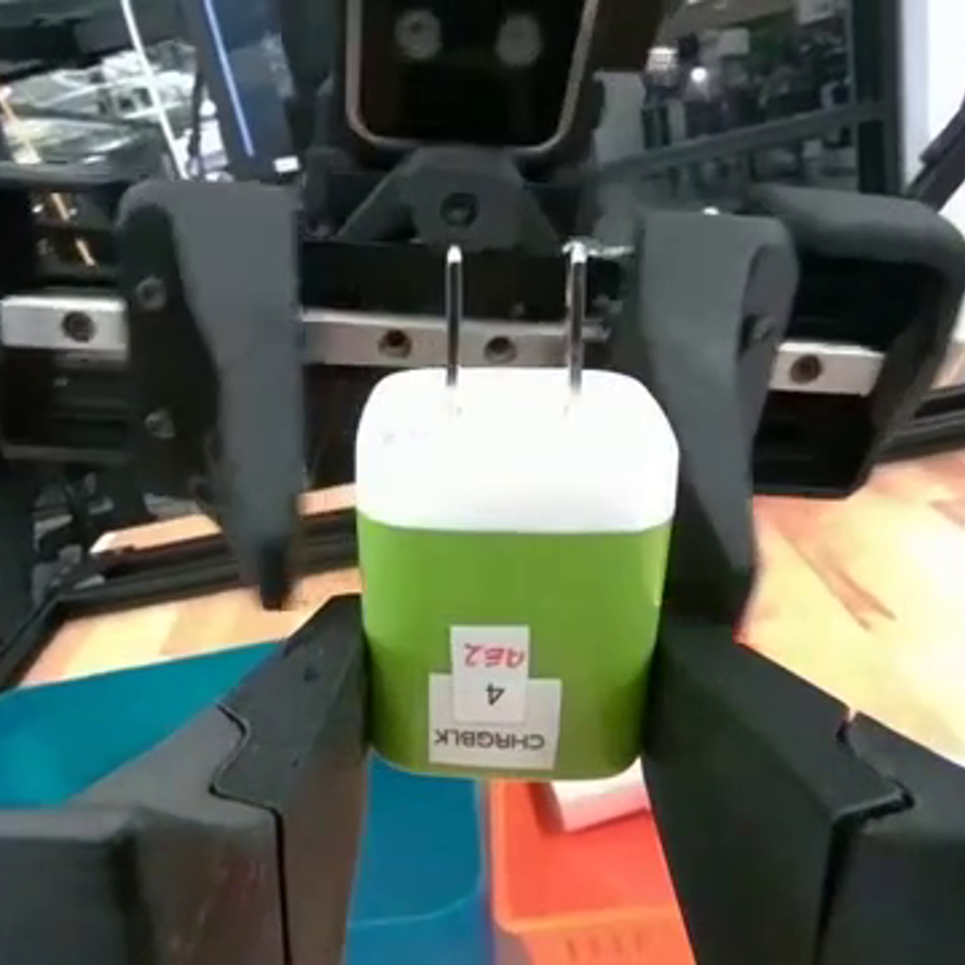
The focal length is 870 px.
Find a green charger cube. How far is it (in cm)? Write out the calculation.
Pixel: (510, 604)
Opposite edges: (517, 368), (517, 776)
Span in pixels = 776 - 368 = 408 px
True span ≈ 4.5 cm
Distance = focal length * true span / span in pixels = 870 * 4.5 / 408 = 9.6 cm
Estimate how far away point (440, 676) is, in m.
0.092
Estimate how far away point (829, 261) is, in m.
0.168
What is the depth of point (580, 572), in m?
0.087
